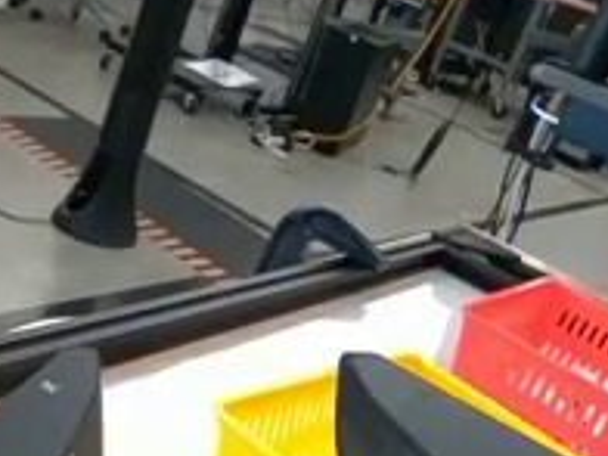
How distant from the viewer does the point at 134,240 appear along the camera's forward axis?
9.943 feet

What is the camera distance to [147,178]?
361.0 cm

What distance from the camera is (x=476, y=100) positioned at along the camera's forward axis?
6152 mm

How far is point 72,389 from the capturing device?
0.092 meters

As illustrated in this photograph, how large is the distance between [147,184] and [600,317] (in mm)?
2997

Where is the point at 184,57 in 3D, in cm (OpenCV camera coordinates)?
(-62.7, -87.6, 513.4)

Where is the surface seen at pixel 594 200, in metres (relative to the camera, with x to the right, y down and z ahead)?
(1.377, -0.138, 5.203)

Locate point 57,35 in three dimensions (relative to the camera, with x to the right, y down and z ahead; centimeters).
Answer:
(-128.9, -100.2, 509.6)

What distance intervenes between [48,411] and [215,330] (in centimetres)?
47.8

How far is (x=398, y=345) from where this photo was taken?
0.644 metres

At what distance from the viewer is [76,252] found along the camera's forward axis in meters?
2.811

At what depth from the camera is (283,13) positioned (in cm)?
589.3

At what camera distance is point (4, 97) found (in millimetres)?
3859

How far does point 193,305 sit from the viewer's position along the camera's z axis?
1.822 feet
